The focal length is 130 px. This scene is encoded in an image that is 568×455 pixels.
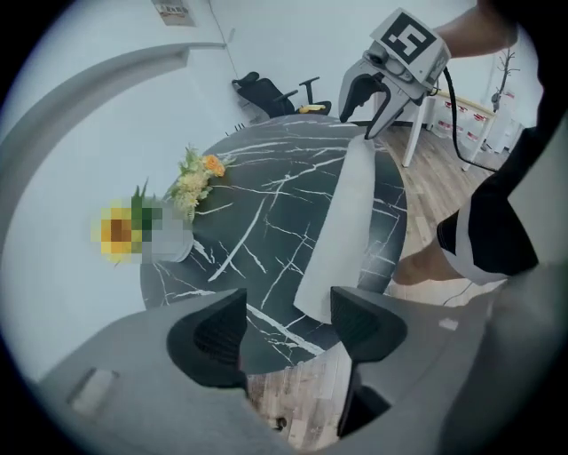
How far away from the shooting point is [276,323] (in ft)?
0.469

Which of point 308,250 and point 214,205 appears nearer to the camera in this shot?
point 308,250

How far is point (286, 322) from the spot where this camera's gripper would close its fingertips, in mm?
73

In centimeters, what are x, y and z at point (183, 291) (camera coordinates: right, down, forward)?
(-19.5, 12.7, 20.1)

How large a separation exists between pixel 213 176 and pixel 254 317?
1.282ft

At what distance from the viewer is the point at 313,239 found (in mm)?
185

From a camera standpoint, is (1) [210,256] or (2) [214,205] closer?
(1) [210,256]

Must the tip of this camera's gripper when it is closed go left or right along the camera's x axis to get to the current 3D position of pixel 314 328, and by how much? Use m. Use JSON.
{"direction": "right", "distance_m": 0.024}

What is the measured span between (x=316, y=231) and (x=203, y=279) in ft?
0.677

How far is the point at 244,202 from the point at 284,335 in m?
0.236

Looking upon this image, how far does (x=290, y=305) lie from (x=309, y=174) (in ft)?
0.736

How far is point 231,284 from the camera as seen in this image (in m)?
0.185

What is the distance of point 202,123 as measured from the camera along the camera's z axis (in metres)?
0.849

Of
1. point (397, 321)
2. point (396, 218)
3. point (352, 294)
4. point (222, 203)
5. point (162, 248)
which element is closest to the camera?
point (397, 321)

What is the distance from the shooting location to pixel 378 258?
0.146m

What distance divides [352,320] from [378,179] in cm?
22.8

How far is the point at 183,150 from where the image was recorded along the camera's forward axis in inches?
28.88

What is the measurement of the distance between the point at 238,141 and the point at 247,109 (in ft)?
4.536

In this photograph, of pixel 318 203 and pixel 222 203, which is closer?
pixel 318 203

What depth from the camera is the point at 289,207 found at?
22.5 cm

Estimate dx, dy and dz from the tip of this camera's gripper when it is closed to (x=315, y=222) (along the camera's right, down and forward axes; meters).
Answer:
(0.035, -0.056, 0.087)

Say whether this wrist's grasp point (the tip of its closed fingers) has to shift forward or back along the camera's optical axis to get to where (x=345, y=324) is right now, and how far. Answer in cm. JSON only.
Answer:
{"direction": "back", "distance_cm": 4.2}

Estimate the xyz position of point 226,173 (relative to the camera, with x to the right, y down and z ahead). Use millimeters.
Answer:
(-169, -143, 349)

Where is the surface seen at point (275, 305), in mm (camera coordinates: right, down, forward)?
(-14, 103, 155)

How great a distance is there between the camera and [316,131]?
33.2 centimetres

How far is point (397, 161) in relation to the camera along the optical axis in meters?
1.048

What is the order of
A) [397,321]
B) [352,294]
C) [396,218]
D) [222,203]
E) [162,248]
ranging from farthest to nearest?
[222,203] > [162,248] > [396,218] > [352,294] > [397,321]
